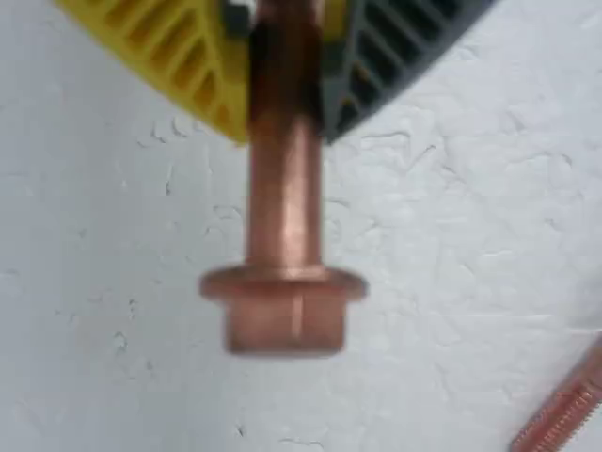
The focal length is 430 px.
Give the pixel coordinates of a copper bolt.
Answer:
[283,282]

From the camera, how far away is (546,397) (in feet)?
0.648

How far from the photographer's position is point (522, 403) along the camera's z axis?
0.199m
